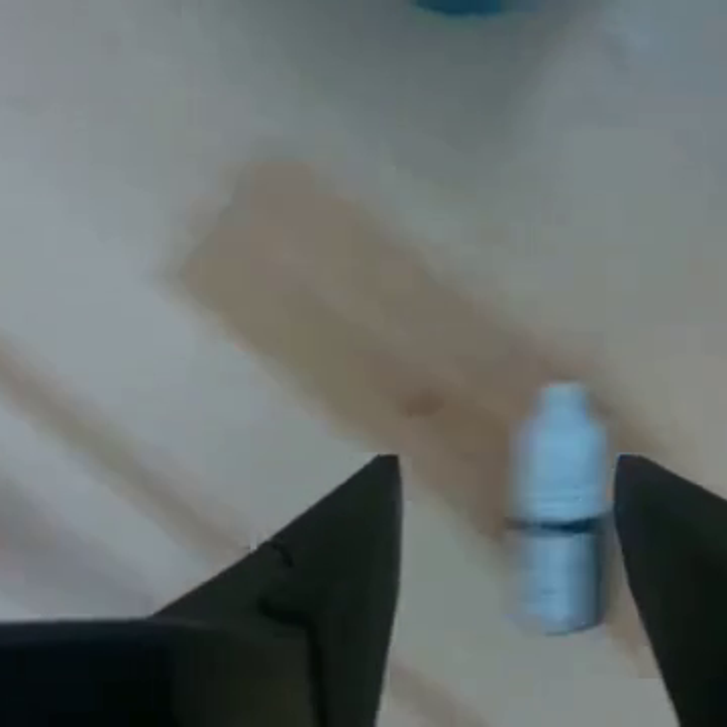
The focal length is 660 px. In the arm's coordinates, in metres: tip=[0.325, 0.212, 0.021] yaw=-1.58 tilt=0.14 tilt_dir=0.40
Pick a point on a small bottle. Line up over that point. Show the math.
Small bottle: at (560, 503)
Going straight down, the gripper lands at: (504, 418)
Gap right in the picture ≈ 0.011 m
Gap up in the picture ≈ -0.012 m
Picture right, in the arm's axes = (cos(yaw), sin(yaw)) = (cos(-1.58), sin(-1.58)) = (-0.009, -1.000)
Picture up, in the arm's axes = (-sin(yaw), cos(yaw)) = (1.000, -0.009)
Move = gap right × picture right + gap up × picture up = 0.011 × (-0.009, -1.000) + (-0.012) × (1.000, -0.009) = (-0.012, -0.011) m
Target = tip + move = (0.325, 0.212) + (-0.012, -0.011) = (0.313, 0.201) m
Length of the move = √((-0.012)² + (-0.011)²) = 0.016 m
Already lined up (within 0.02 m)? 0.016 < 0.02, so yes
